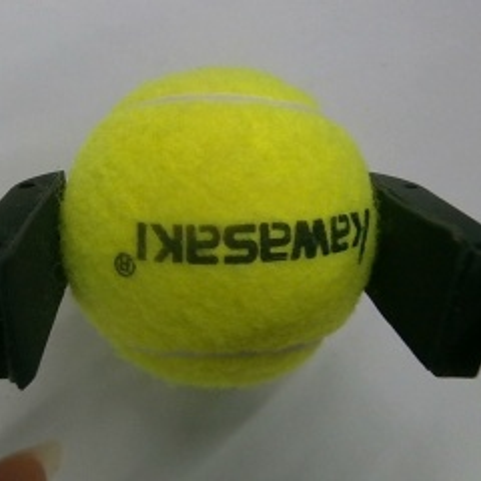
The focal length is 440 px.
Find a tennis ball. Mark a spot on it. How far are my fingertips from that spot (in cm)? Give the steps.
Where the fingertips would meet: pixel (203, 221), depth ≈ 10.8 cm
Tennis ball: pixel (217, 215), depth ≈ 6.1 cm
Forward = object depth − fingertip depth = 6.1 − 10.8 = -4.7 cm
Right of the fingertips ≈ 0.0 cm
Down from the fingertips ≈ 0.1 cm
Straight-line distance = √(forward² + right² + down²) = √((-4.7)² + 0.0² + 0.1²) = 4.7 cm
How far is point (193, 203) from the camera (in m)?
0.062
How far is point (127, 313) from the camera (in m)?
0.069
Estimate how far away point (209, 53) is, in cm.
17.5
